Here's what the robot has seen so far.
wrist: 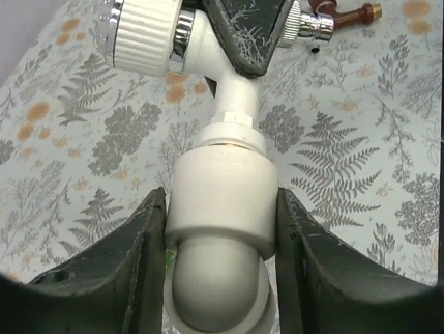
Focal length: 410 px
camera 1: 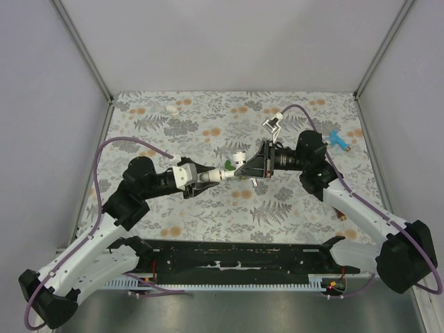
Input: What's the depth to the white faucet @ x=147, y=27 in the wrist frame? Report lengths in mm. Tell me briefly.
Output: Looks like 157 mm.
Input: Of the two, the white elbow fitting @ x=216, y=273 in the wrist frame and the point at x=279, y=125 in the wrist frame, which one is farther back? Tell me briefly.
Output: Looks like the point at x=279, y=125 in the wrist frame.
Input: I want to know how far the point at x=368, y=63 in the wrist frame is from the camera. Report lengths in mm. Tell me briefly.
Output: Maybe 522 mm.
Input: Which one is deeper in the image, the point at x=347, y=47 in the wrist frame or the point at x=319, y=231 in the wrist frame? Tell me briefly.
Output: The point at x=347, y=47 in the wrist frame, by depth.
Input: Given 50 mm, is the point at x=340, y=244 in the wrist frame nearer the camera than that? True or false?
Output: False.
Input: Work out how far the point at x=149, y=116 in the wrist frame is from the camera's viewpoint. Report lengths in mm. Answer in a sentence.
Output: The depth is 579 mm.
